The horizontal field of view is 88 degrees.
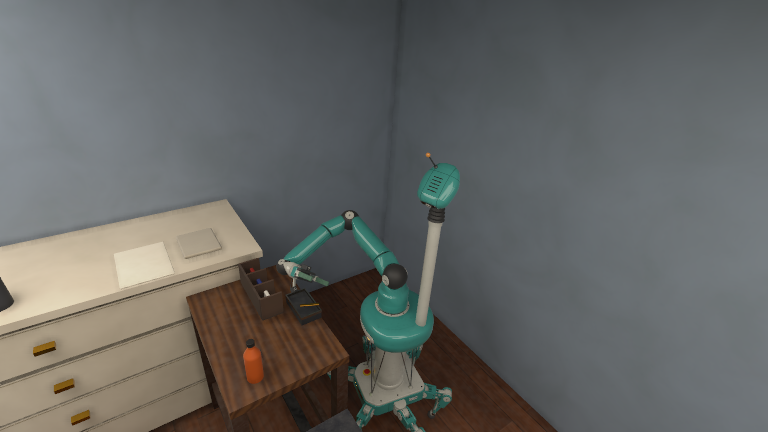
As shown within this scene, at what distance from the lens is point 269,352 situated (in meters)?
1.68

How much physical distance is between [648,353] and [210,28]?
8.629ft

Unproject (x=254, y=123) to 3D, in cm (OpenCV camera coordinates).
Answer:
(-77.9, -55.6, 239.0)

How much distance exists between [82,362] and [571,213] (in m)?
2.38

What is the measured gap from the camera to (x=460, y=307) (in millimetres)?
2843

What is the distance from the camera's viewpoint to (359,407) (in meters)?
2.41

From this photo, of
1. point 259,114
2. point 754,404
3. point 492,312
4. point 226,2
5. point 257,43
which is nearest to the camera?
point 754,404

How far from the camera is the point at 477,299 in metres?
2.67

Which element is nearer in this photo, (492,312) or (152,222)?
(152,222)

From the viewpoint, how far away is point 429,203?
1.50 metres

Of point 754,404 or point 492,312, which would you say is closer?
point 754,404

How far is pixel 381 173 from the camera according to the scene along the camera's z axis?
123.89 inches

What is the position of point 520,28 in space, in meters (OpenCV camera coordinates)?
(0.664, -0.911, 1.932)

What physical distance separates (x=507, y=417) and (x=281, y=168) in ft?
6.92

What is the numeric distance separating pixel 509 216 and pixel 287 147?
145.1 cm

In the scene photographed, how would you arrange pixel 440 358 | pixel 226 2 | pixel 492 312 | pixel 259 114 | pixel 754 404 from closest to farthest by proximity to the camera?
1. pixel 754 404
2. pixel 226 2
3. pixel 259 114
4. pixel 492 312
5. pixel 440 358

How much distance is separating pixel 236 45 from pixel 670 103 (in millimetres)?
2044

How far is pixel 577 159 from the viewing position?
1.85 meters

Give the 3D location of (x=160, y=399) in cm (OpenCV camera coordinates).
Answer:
(-119.7, 98.3, 212.9)

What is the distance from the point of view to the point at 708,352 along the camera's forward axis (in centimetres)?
159.3

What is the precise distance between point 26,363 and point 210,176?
1205 mm

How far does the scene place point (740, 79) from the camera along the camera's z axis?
1.32 metres
